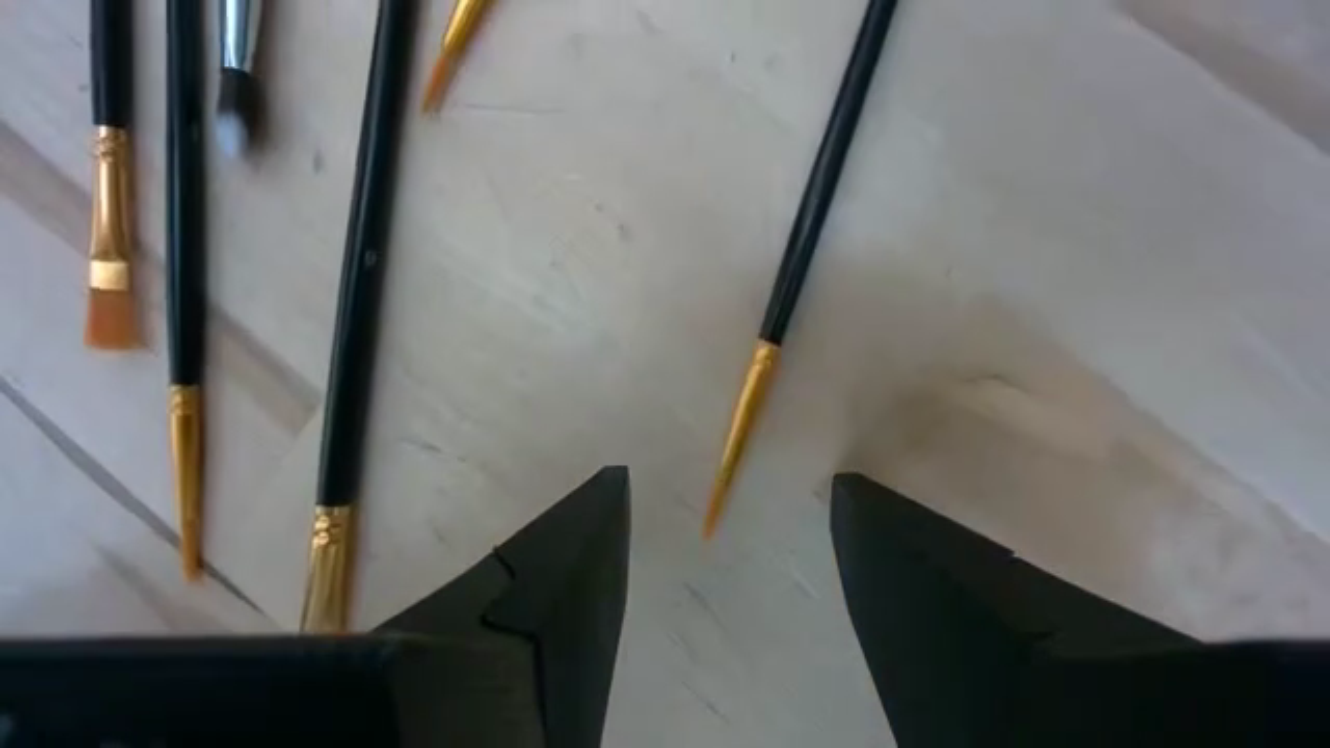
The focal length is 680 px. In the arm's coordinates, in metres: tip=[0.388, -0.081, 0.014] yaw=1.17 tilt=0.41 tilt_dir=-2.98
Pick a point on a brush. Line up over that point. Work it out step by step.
Brush: pixel (113, 312)
Where the gripper would land: (737, 492)
Error right in the picture ≈ -0.120 m
Error up in the picture ≈ 0.033 m
Picture right, in the arm's axes = (cos(yaw), sin(yaw)) = (cos(1.17), sin(1.17)) = (0.390, 0.921)
Picture up, in the arm's axes = (-sin(yaw), cos(yaw)) = (-0.921, 0.390)
Move = error right × picture right + error up × picture up = -0.120 × (0.390, 0.921) + 0.033 × (-0.921, 0.390) = (-0.077, -0.098) m
Goal = tip + move = (0.388, -0.081) + (-0.077, -0.098) = (0.311, -0.179) m
Length of the move = √((-0.077)² + (-0.098)²) = 0.125 m
Lined up before moving (within 0.02 m)? 0.125 ≥ 0.02, so no
